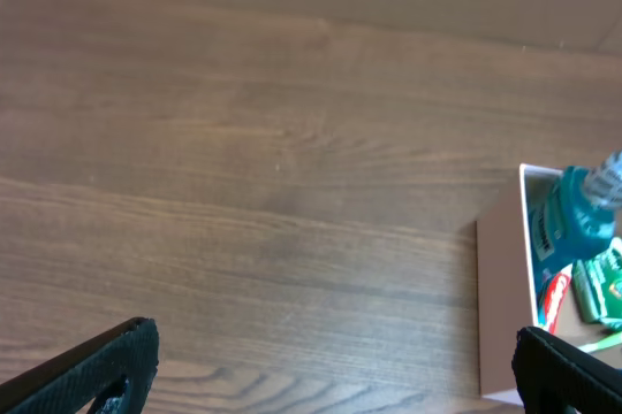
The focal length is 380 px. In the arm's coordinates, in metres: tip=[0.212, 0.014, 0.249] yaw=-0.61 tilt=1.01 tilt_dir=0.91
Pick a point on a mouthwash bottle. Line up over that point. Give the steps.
Mouthwash bottle: pixel (571, 217)
Going straight down, the gripper lands at: (307, 406)
Gap right in the picture ≈ 0.191 m
Gap up in the picture ≈ 0.120 m
Picture right, in the arm's axes = (cos(yaw), sin(yaw)) = (cos(-0.61), sin(-0.61)) = (0.820, -0.573)
Picture up, in the arm's axes = (-sin(yaw), cos(yaw)) = (0.573, 0.820)
Move = gap right × picture right + gap up × picture up = 0.191 × (0.820, -0.573) + 0.120 × (0.573, 0.820) = (0.225, -0.011) m
Target = tip + move = (0.212, 0.014) + (0.225, -0.011) = (0.437, 0.003) m
Distance to move = √(0.225² + (-0.011)²) = 0.225 m
Lined up before the move (within 0.02 m)? 0.225 ≥ 0.02, so no
